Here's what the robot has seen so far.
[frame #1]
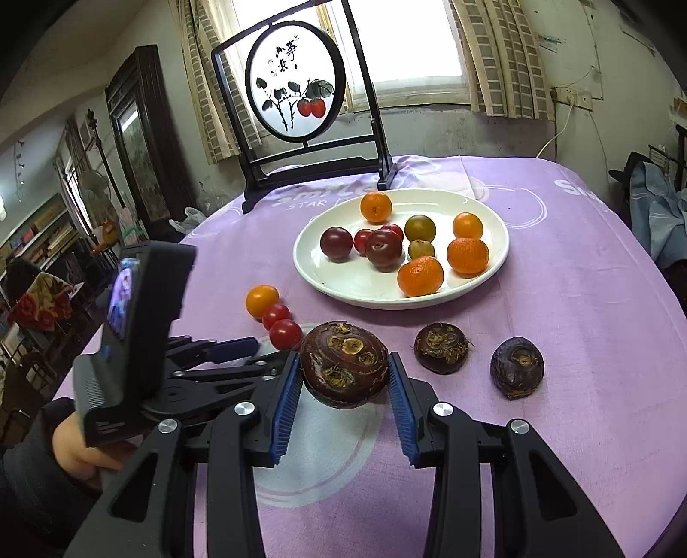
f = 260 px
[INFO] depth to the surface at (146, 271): 97 millimetres
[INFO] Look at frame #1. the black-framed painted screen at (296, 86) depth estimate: 420 millimetres
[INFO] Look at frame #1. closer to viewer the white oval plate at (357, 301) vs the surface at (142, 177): The white oval plate at (357, 301)
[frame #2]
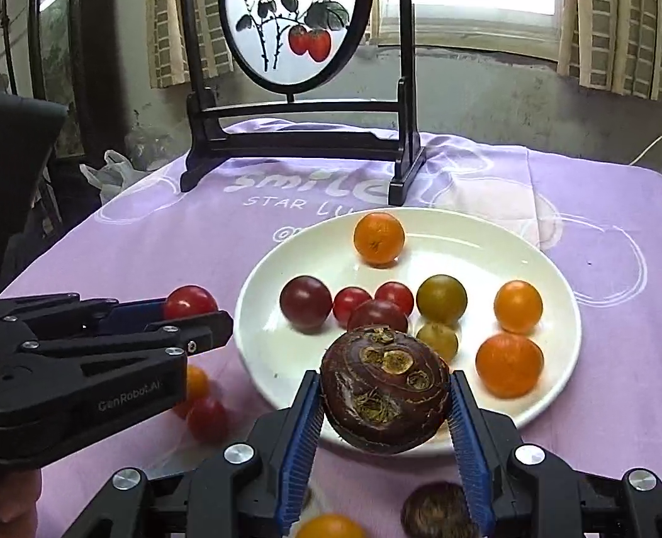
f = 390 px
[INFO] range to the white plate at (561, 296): 259 millimetres
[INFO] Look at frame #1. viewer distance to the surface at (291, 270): 342 millimetres
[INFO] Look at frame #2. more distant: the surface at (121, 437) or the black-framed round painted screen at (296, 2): The black-framed round painted screen at (296, 2)
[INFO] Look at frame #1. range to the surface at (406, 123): 931 millimetres
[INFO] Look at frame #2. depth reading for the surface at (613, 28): 547 millimetres
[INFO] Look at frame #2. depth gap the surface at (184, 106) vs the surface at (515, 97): 429 millimetres
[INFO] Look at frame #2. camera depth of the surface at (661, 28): 501 millimetres
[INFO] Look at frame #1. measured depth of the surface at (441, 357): 179 millimetres
